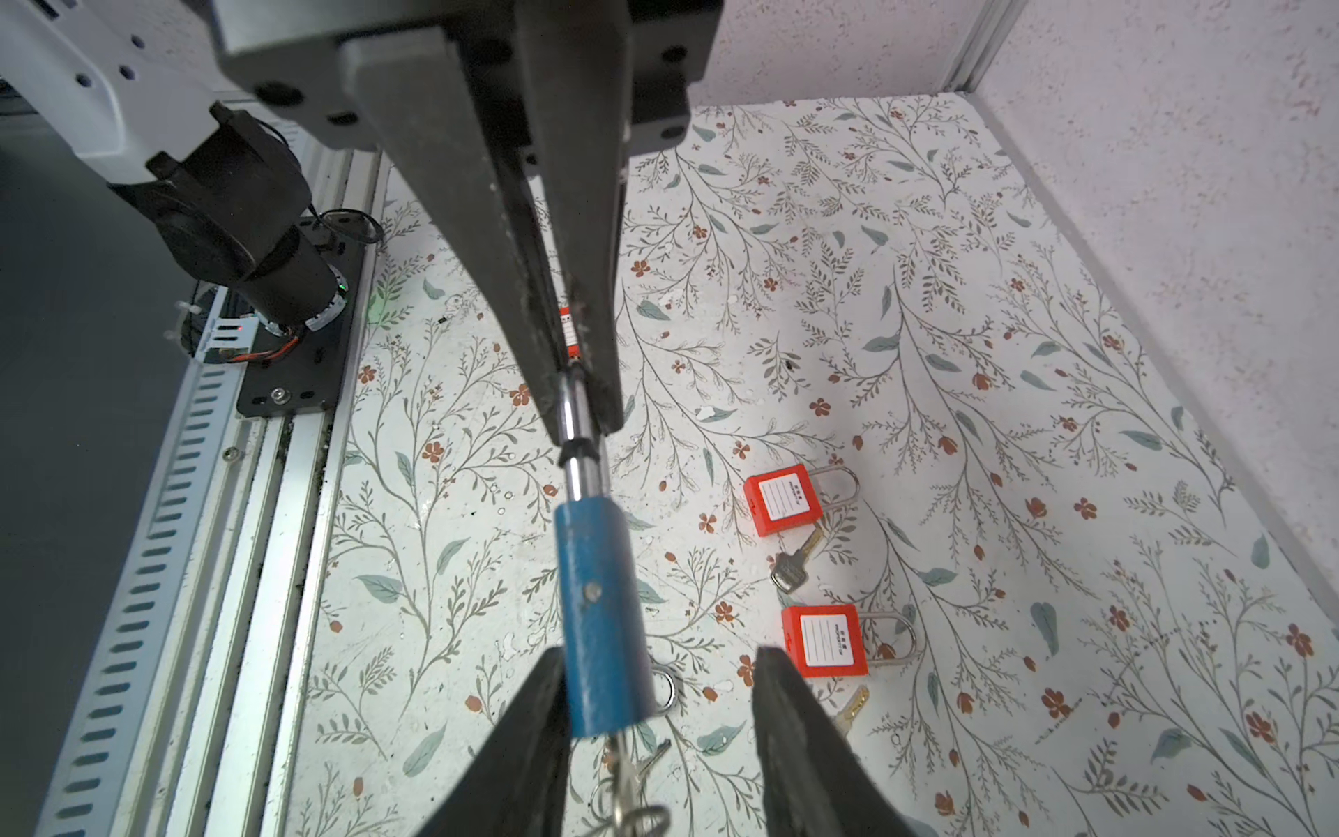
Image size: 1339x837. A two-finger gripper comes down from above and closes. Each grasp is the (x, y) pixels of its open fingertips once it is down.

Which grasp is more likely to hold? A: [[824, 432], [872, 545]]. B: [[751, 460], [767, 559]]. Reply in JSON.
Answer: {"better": "B", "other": "off_balance"}

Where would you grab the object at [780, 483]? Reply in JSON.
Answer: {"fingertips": [[787, 458], [817, 539]]}

